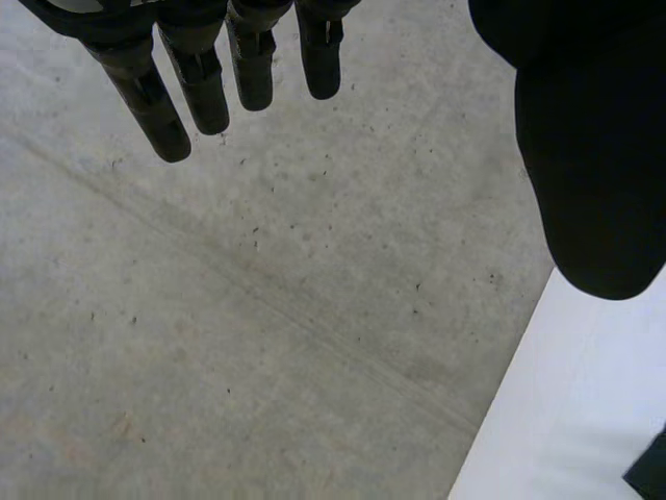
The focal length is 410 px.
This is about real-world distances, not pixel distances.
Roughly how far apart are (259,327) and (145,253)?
0.690 feet

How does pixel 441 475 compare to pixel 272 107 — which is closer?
pixel 441 475

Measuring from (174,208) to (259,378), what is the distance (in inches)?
11.67

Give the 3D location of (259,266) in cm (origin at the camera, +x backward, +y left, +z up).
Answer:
(-61.8, 11.2, -1.9)

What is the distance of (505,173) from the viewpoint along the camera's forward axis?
0.691 metres

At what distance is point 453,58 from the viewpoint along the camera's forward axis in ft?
2.521

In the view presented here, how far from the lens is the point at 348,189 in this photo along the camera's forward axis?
2.191 ft

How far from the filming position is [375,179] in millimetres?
676

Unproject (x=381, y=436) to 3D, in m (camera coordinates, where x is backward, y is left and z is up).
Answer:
(-0.547, -0.064, -0.247)

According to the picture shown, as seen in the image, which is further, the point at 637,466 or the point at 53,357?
the point at 53,357

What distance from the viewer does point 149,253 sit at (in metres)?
0.617

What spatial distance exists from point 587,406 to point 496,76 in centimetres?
62.2

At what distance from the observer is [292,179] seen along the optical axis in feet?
2.196

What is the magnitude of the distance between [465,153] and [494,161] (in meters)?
0.051

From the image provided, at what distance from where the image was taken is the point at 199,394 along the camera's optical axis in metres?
0.554

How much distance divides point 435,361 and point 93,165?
62.1cm

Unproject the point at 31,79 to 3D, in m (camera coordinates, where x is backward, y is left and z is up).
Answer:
(-0.712, 0.531, 0.306)

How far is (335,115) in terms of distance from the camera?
0.715m

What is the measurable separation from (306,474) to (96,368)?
32.1 cm

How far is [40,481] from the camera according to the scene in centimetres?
51.2

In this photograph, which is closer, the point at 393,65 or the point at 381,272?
the point at 381,272

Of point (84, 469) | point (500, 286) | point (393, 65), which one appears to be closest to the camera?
point (84, 469)

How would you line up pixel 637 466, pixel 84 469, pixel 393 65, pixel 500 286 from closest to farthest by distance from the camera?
pixel 637 466 → pixel 84 469 → pixel 500 286 → pixel 393 65
